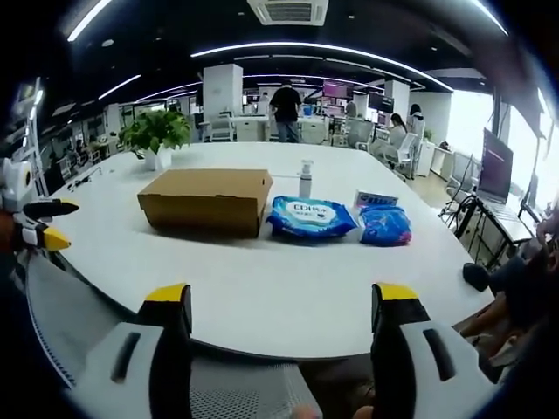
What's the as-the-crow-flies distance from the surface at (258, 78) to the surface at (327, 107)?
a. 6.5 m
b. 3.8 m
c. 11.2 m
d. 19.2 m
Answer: b. 3.8 m
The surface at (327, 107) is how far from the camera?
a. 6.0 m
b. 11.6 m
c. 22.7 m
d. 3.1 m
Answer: d. 3.1 m
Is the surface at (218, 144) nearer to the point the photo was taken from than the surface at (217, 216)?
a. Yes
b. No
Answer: b. No
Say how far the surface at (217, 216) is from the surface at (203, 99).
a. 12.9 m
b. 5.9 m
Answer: b. 5.9 m
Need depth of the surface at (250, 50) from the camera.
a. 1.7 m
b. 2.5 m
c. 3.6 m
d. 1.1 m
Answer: c. 3.6 m
